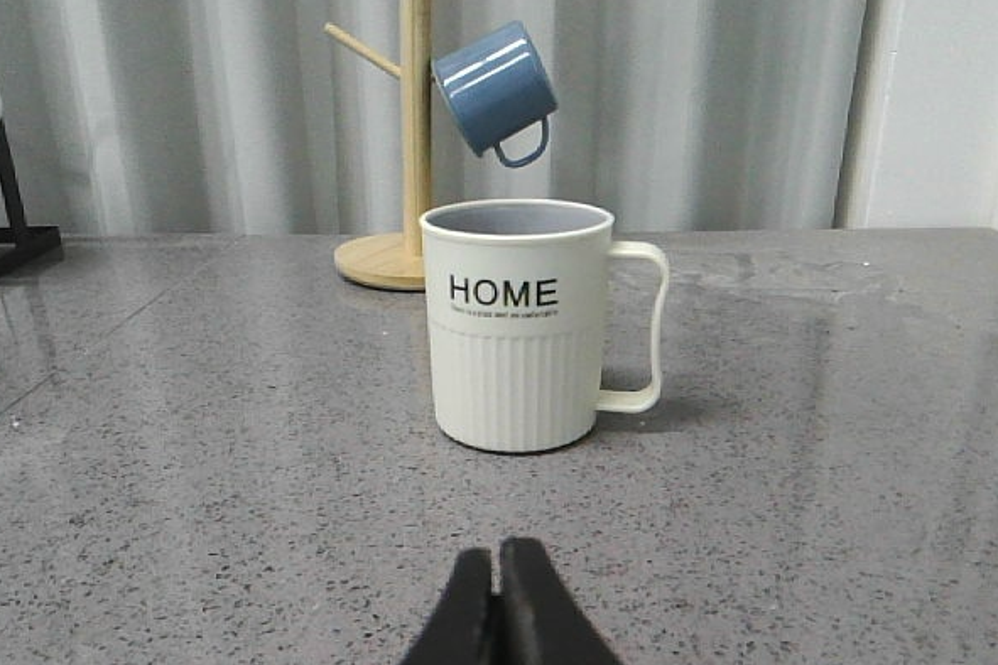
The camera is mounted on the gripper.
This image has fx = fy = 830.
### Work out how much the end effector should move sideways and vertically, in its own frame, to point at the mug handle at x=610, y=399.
The sideways and vertical offset from the gripper's axis to the mug handle at x=610, y=399 is 5.3 centimeters right and 7.4 centimeters down.

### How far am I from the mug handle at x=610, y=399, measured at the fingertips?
The fingertips are 27.6 centimeters from the mug handle at x=610, y=399.

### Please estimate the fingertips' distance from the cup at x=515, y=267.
About 22.6 centimeters from the cup at x=515, y=267.

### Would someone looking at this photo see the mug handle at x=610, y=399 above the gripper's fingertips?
Yes.

